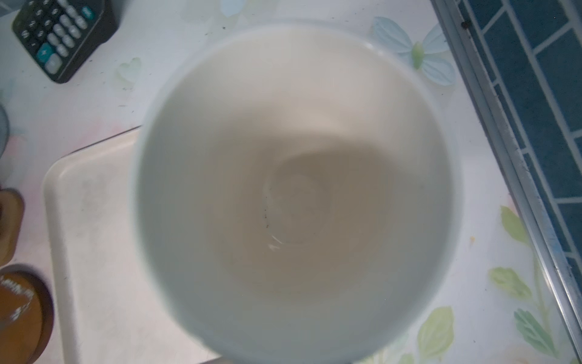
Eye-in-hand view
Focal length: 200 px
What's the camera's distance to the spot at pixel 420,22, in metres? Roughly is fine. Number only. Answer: 0.25
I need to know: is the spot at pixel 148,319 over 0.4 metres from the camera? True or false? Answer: false
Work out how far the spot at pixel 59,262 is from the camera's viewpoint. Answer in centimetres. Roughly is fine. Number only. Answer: 25
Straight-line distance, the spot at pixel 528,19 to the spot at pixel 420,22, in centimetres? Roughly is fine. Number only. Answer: 11
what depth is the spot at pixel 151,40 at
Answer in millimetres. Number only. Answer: 276
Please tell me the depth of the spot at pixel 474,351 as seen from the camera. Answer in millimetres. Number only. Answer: 203
